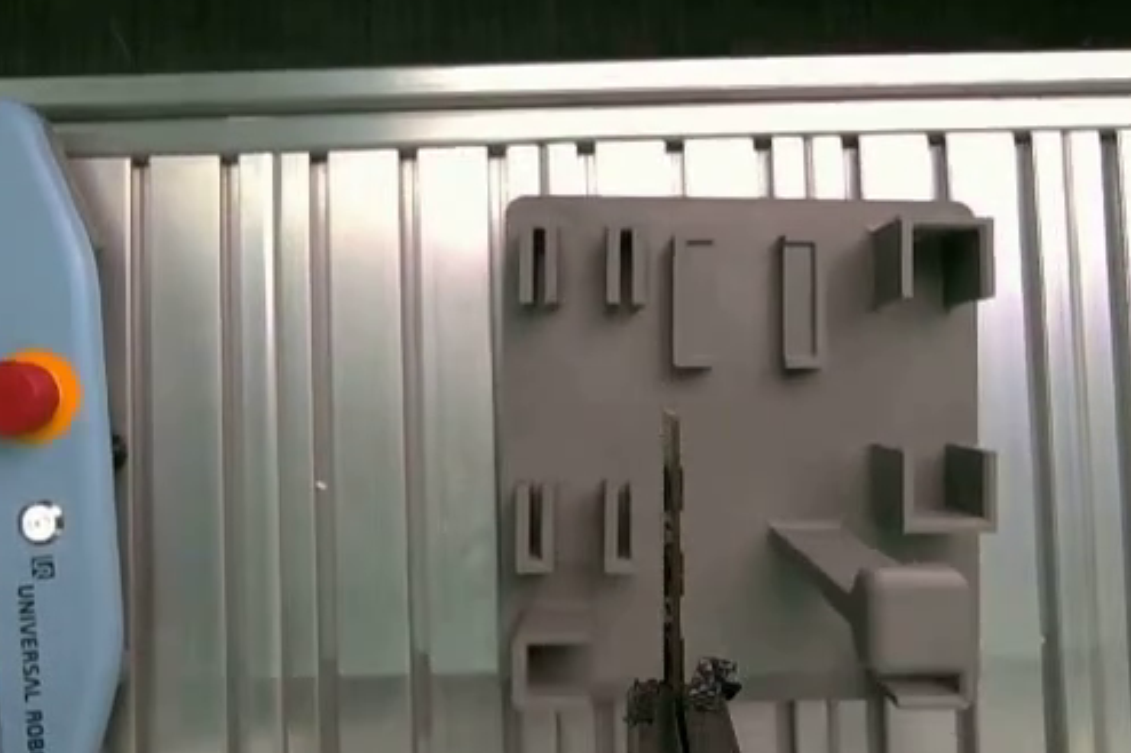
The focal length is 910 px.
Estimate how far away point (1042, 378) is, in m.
0.41
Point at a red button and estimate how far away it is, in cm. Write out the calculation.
Position in the image: (12, 399)
Opposite edges: (13, 360), (13, 438)
Apparent span = 438 - 360 = 78 px
True span: about 2.9 cm
Depth = focal length * true span / apparent span = 910 * 2.9 / 78 = 33.8 cm
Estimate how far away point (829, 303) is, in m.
0.40
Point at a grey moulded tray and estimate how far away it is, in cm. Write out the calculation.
Position in the image: (807, 330)
Opposite edges: (747, 202), (747, 694)
Apparent span = 694 - 202 = 492 px
True span: about 21.3 cm
Depth = focal length * true span / apparent span = 910 * 21.3 / 492 = 39.4 cm
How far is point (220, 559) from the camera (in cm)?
39.1
